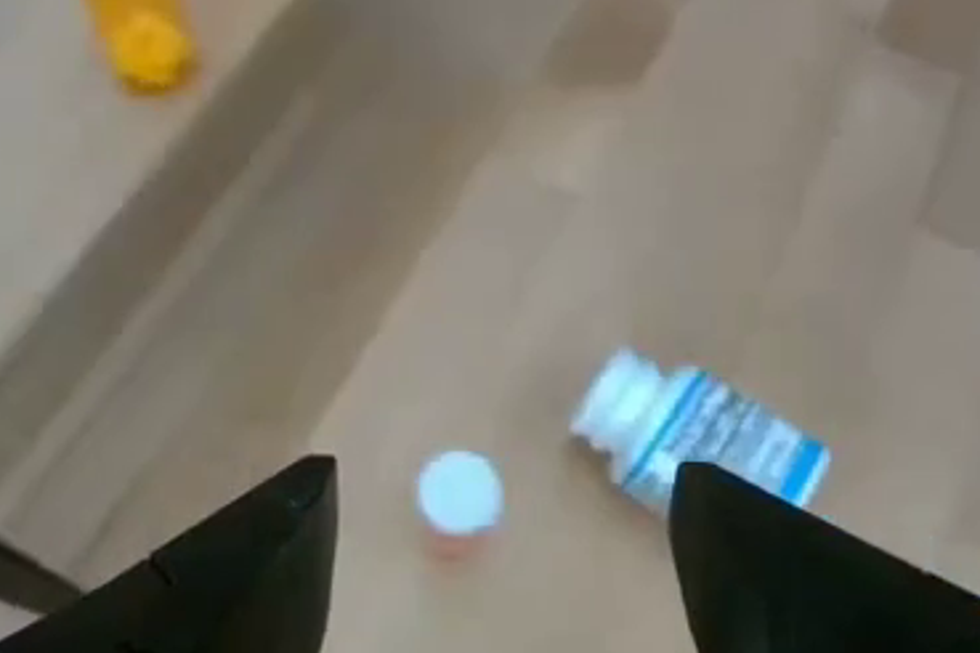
How should the gripper move laterally to back off from the blue label located at 710,436: to the right or to the left? Return JSON.
Answer: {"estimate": "left"}
Judging by the photo, is the small upright bottle located at 460,497 more to the left or more to the right than the blue label located at 710,436? Return JSON.
Answer: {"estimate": "left"}
